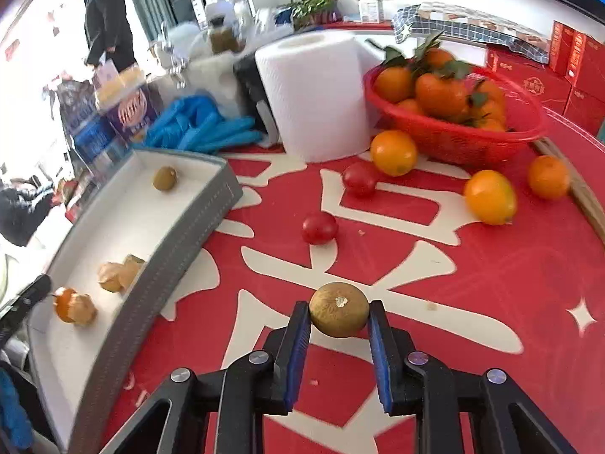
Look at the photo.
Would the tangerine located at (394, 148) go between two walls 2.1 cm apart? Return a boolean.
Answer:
False
